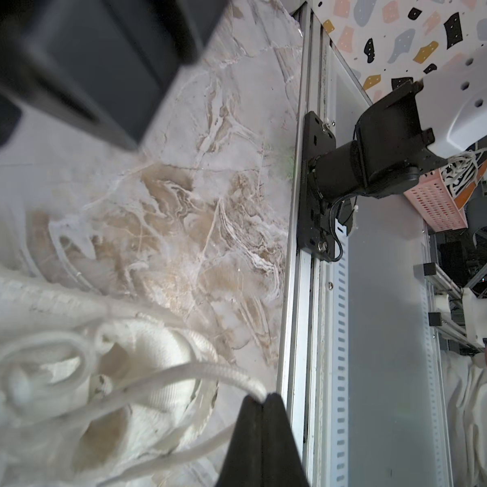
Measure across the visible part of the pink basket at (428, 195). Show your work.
True span: about 8.3 cm
Opposite edges: (421, 215), (451, 197)
Span in pixels = sqrt((451 - 421)^2 + (215 - 197)^2) = 35 px
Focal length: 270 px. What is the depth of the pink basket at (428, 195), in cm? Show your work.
Depth = focal length * true span / span in pixels = 270 * 8.3 / 35 = 64.0 cm
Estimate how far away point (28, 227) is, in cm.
15.4
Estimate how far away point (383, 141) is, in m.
0.281
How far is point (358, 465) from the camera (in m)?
0.341
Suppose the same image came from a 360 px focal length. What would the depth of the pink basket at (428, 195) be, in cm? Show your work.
Depth = focal length * true span / span in pixels = 360 * 8.3 / 35 = 85.4 cm
